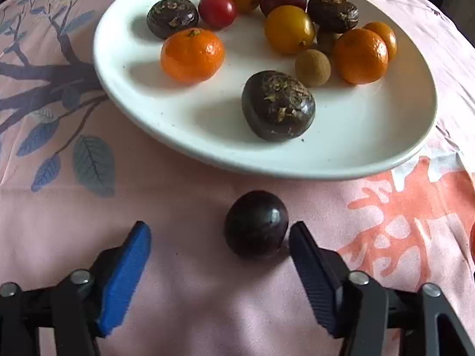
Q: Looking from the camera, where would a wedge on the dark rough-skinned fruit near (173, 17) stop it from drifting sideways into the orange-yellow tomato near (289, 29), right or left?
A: right
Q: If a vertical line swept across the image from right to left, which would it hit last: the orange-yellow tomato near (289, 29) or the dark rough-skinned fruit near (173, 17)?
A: the dark rough-skinned fruit
